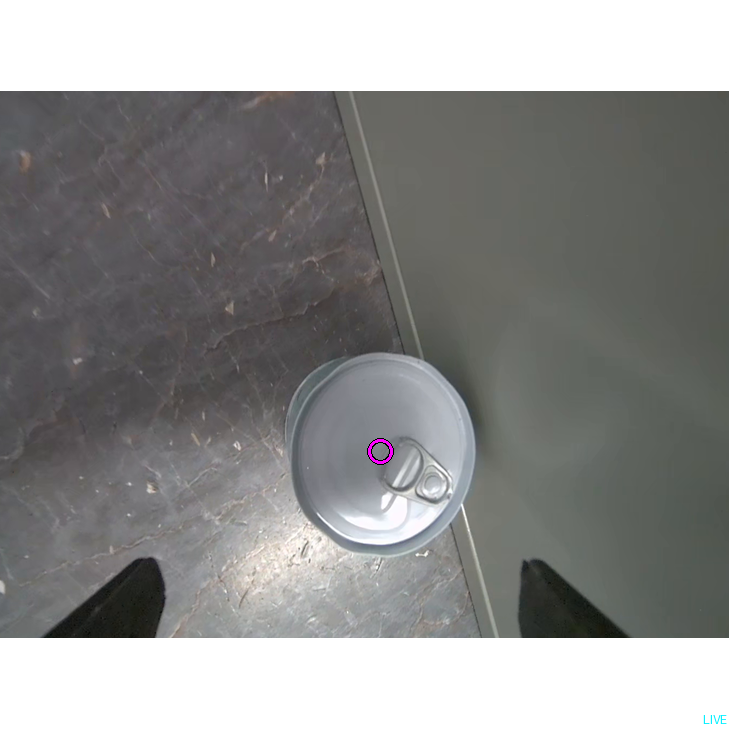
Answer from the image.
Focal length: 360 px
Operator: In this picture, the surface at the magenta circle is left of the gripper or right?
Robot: That's right.
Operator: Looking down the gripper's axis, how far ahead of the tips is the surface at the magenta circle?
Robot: The surface at the magenta circle is 0.054 meters ahead.
